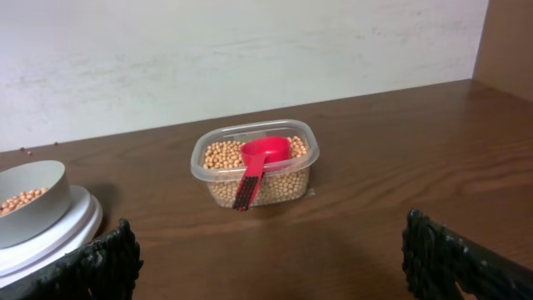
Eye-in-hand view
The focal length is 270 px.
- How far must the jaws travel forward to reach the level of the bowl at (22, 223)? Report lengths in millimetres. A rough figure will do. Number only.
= 149
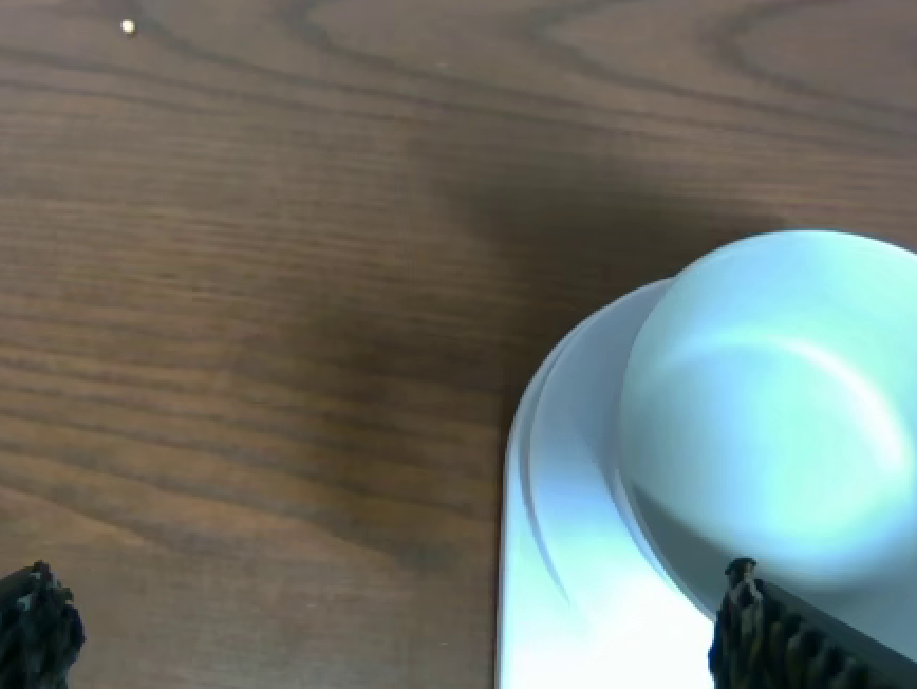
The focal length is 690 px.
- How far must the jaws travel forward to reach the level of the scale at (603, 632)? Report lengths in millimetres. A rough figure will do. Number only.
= 84
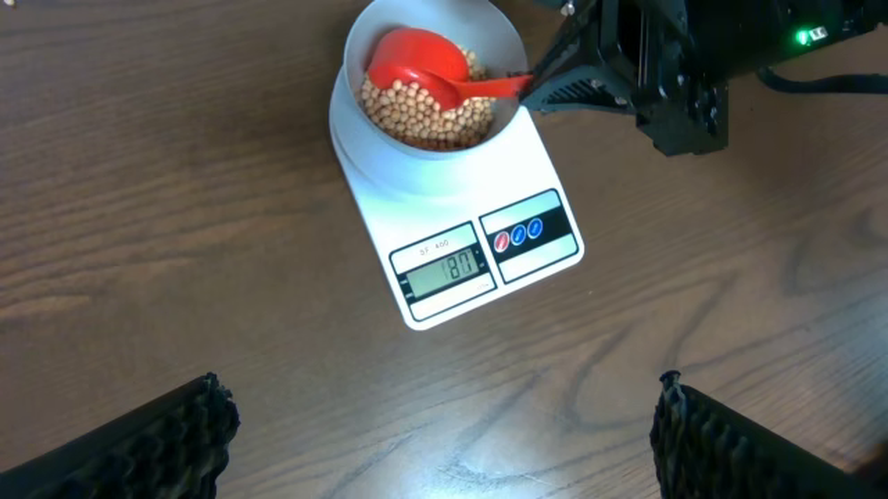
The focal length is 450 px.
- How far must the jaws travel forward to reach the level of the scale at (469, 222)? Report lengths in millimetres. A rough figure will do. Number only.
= 244
